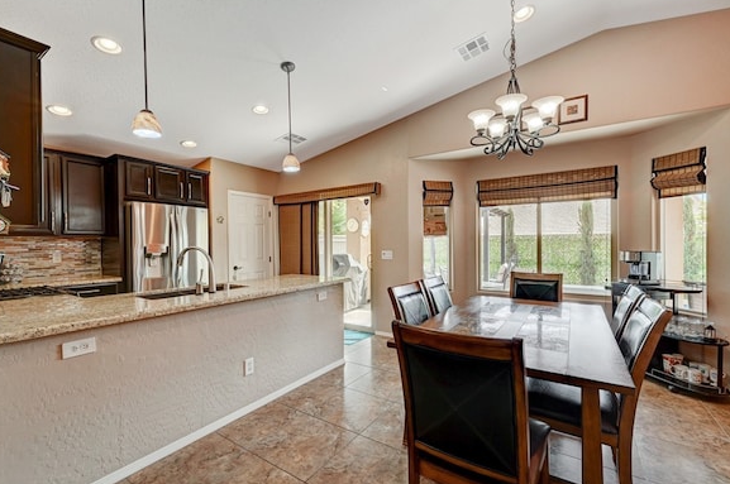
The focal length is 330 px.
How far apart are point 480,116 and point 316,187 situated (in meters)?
3.22

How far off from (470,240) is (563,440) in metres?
2.87

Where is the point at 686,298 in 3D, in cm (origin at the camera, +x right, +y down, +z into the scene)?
(328, 58, 328)

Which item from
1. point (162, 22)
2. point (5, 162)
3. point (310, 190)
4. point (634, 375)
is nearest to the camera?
point (634, 375)

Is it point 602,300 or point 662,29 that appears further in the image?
point 602,300

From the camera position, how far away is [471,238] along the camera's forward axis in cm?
466

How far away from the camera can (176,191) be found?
4.21m

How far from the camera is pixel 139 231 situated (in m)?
3.77

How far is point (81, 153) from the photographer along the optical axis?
147 inches

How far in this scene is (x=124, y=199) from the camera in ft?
12.4

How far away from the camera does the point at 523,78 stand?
12.0 ft

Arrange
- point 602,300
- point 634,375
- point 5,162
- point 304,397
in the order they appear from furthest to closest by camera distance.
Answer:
point 602,300 > point 304,397 > point 5,162 > point 634,375

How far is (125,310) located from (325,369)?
198 cm

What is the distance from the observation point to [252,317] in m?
2.63

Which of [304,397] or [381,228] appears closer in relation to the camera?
[304,397]

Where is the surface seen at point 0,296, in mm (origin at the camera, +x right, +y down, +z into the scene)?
(-3108, 468, 2813)

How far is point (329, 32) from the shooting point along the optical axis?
2.60 m

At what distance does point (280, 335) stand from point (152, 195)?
2.55m

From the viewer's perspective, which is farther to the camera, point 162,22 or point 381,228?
point 381,228

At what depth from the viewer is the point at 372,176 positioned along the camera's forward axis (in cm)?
468

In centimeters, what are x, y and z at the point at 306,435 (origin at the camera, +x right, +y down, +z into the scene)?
(-40, 134, 224)

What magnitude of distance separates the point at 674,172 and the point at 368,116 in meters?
3.29

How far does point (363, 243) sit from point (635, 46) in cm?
447
